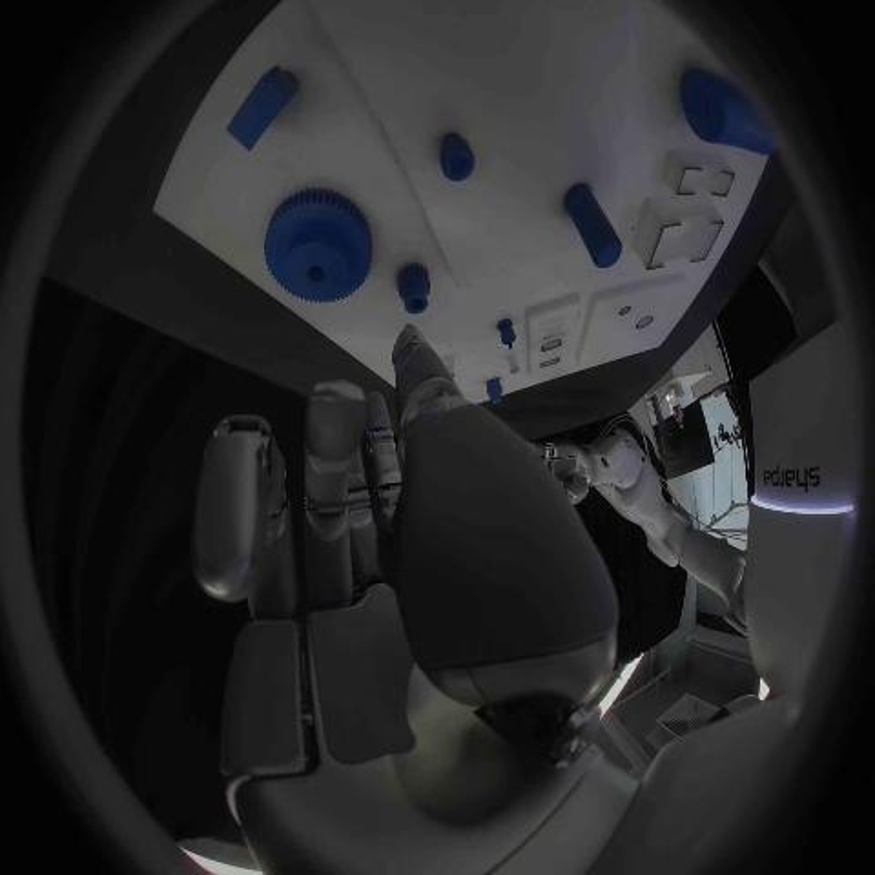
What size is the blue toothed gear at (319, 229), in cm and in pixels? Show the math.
Real size ~ 5.3 cm
Endpoints: (319, 188), (319, 303)
Size in the image = 303 - 188 = 115 px
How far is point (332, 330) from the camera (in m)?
0.182
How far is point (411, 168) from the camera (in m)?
0.081
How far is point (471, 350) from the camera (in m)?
0.246
